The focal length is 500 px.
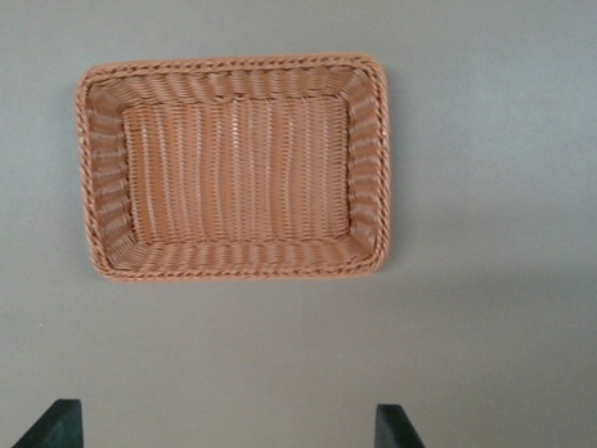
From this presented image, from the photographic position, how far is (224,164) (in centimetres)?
60.8

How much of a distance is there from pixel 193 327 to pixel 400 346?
26.6cm

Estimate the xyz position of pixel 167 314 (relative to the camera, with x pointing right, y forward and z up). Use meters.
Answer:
(-0.169, 0.629, -0.117)

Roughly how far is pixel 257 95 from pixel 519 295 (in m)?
0.405

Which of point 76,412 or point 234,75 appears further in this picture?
point 234,75

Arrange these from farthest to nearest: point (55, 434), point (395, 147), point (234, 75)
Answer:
point (395, 147) → point (234, 75) → point (55, 434)

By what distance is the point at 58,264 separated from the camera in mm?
618

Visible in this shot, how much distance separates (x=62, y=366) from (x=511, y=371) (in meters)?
0.584

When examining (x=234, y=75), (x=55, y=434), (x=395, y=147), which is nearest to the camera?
(x=55, y=434)

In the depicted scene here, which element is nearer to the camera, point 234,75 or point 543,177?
point 234,75

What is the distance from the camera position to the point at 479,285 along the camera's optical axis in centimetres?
63.4

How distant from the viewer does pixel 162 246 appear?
615mm

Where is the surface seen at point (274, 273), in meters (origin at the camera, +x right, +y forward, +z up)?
(-0.028, 0.565, -0.057)

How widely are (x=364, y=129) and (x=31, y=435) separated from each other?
50.7cm

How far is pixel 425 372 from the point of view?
2.112ft

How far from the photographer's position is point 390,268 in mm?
629

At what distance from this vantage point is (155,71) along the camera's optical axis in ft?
1.775

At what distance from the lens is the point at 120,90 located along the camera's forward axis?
56.7 centimetres

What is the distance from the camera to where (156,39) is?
0.593m

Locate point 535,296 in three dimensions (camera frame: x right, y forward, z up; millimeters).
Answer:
(294, 638, -91)

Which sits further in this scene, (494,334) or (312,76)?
(494,334)

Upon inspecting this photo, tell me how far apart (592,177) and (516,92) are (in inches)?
5.46

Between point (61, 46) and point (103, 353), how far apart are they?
0.389 meters
